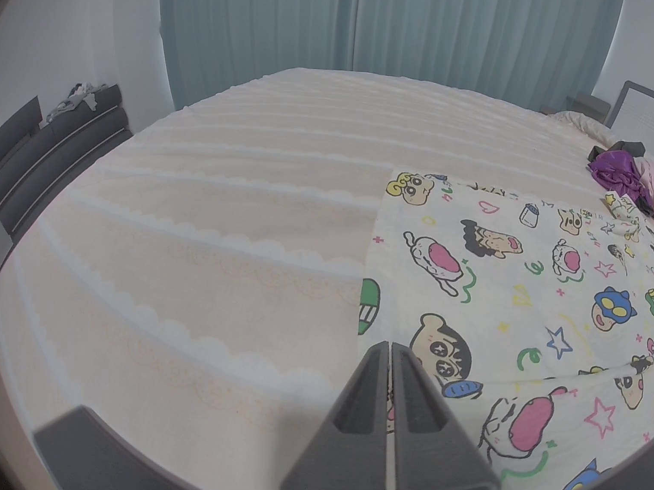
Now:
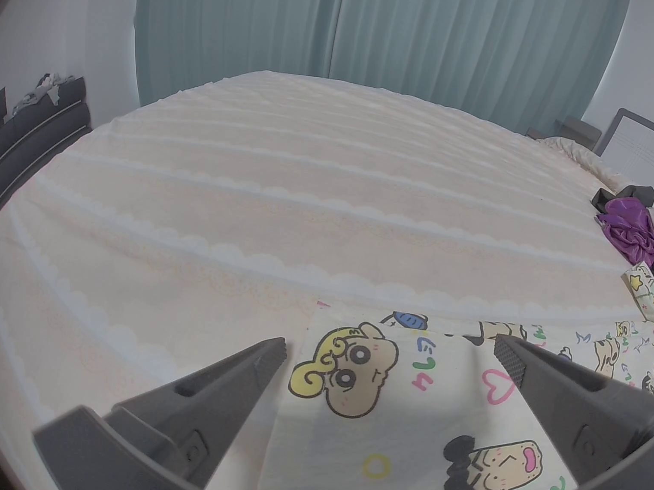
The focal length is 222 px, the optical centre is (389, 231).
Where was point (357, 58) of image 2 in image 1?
[377, 52]
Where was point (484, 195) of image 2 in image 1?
[485, 142]
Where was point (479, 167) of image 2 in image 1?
[483, 128]
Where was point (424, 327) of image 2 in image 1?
[445, 179]
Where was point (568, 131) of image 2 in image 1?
[580, 106]
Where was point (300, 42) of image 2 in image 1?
[324, 40]
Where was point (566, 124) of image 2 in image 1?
[578, 100]
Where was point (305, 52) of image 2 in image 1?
[329, 49]
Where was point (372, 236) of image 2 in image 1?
[413, 153]
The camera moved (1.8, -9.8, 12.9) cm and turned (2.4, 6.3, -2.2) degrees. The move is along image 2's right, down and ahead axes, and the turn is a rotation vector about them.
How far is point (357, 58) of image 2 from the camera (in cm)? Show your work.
In image 1: (377, 52)
Lens distortion: too large to triangulate
Depth ≈ 101.4 cm
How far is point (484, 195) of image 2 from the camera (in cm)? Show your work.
In image 1: (485, 142)
Lens distortion: too large to triangulate
Depth ≈ 28.0 cm
